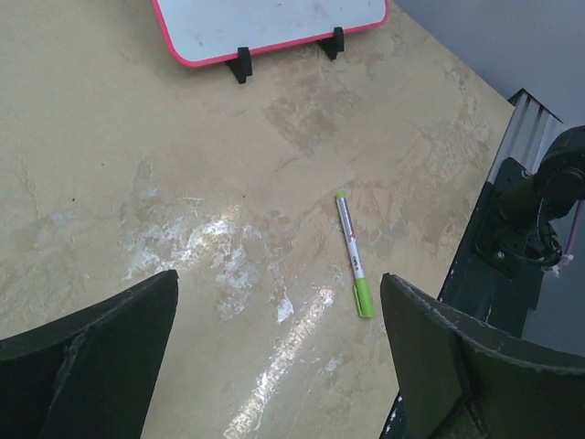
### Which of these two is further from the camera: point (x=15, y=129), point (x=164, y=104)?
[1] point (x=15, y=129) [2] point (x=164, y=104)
[2] point (x=164, y=104)

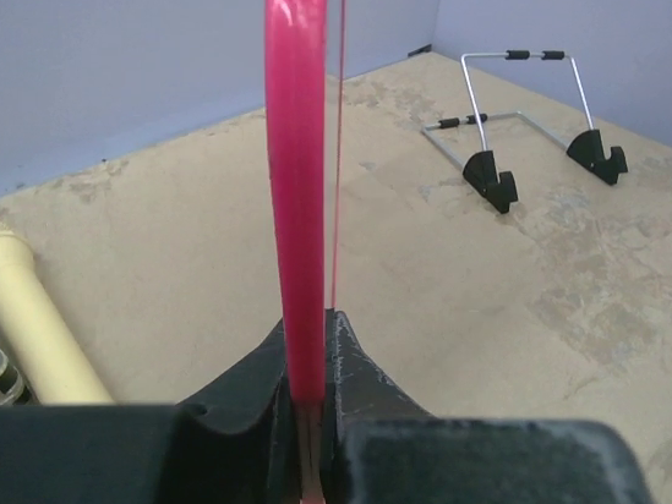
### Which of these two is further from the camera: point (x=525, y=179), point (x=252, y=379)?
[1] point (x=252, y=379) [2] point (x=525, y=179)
[2] point (x=525, y=179)

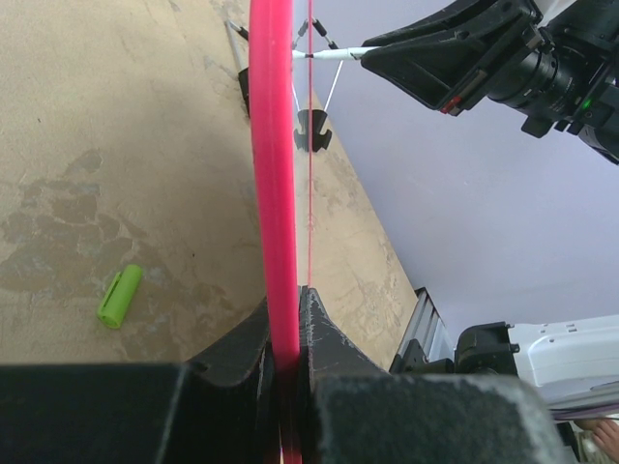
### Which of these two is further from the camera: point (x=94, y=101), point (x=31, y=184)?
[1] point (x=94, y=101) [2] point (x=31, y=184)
[1] point (x=94, y=101)

